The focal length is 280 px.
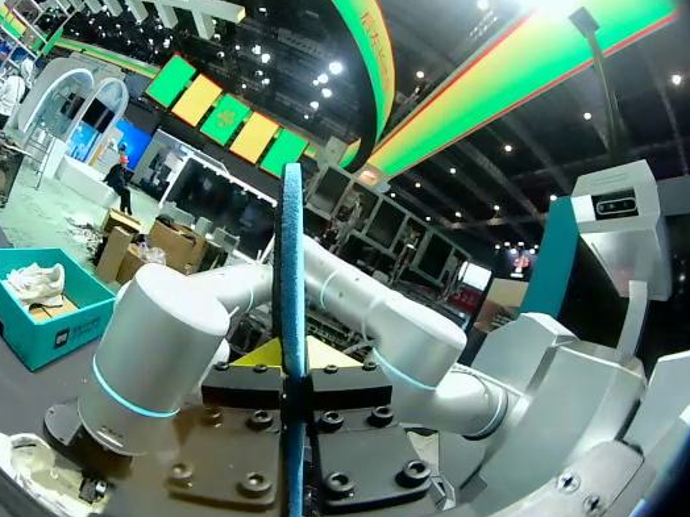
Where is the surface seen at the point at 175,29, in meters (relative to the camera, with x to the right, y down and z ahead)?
(-4.106, -5.822, 4.260)

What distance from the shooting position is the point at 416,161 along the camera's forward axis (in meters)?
5.884

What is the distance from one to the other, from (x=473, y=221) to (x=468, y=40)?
16.600 feet

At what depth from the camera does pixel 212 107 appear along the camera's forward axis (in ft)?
19.369

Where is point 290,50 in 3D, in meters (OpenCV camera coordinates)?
(-1.065, -4.578, 4.821)

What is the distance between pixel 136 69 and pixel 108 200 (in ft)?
15.107

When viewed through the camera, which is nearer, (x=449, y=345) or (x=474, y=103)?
(x=449, y=345)

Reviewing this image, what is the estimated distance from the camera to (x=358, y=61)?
397.8cm

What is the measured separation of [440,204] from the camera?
755.1 cm

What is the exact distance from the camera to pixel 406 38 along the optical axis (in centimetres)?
375.1

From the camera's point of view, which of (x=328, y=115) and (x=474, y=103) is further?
(x=328, y=115)

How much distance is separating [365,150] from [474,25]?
3966 millimetres

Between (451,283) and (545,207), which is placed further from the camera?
(545,207)

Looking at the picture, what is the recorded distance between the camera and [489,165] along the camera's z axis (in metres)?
5.686

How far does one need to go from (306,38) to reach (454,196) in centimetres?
552.0

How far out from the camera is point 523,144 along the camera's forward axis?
456.4 centimetres

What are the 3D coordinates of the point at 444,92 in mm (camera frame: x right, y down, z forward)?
(1752, -2683, 3841)

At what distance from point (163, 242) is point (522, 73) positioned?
507.6 centimetres

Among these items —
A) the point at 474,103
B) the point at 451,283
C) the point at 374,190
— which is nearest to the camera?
the point at 374,190

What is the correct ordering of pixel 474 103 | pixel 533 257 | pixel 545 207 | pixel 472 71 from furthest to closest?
pixel 533 257, pixel 545 207, pixel 474 103, pixel 472 71

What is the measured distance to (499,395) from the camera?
389mm

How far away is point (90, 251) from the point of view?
2.279 metres

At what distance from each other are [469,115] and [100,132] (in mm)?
7401
